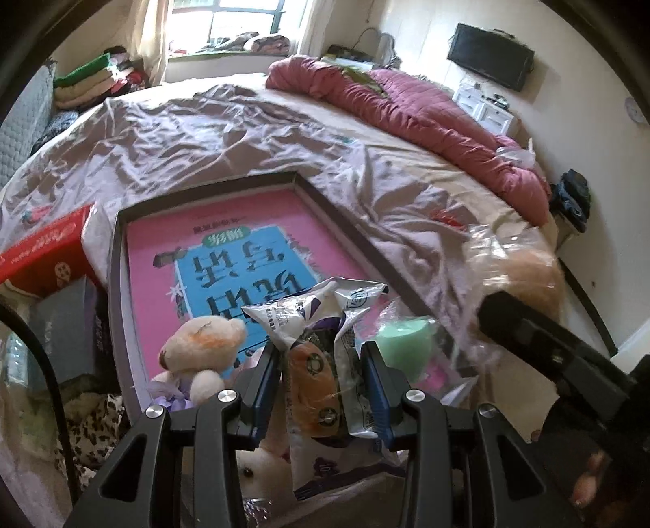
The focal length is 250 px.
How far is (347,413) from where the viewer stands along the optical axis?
9.1 cm

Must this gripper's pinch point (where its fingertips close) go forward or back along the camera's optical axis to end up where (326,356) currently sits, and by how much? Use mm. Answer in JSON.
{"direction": "back", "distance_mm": 29}

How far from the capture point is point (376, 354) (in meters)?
0.098

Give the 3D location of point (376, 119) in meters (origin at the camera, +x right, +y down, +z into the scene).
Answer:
(0.172, -0.528, 0.660)

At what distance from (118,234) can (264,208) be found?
0.534 ft

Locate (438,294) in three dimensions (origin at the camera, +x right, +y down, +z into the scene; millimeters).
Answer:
(121, 11, 240)

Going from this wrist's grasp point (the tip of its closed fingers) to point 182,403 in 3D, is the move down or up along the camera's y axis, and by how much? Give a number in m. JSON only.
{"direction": "down", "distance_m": 0.024}

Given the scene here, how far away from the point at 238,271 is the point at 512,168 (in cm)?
77.3

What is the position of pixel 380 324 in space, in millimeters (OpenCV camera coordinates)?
(42, 30, 177)

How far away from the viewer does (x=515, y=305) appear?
0.071 m

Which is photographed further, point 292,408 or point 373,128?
point 373,128

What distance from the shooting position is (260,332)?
178 mm

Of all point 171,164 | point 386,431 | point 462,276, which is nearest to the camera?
point 386,431

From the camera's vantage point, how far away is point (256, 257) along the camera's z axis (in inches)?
8.74

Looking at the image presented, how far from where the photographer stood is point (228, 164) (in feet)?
0.998

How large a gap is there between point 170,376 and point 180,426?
55 millimetres

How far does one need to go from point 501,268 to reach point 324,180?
11.77 inches

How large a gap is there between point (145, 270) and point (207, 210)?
98mm

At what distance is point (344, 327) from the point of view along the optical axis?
10.4 cm

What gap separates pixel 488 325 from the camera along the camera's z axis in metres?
0.080

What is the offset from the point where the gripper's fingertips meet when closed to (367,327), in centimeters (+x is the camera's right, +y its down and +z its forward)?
(3.6, 0.1, 6.8)

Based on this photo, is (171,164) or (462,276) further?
(171,164)

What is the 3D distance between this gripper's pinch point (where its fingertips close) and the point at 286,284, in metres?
0.091

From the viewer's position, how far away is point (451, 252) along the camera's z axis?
29.5 centimetres

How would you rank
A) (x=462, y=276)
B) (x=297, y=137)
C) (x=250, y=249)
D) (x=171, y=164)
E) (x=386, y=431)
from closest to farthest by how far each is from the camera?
(x=386, y=431)
(x=250, y=249)
(x=462, y=276)
(x=171, y=164)
(x=297, y=137)

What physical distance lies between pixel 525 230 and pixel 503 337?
58.5 centimetres

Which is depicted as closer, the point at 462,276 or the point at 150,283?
the point at 150,283
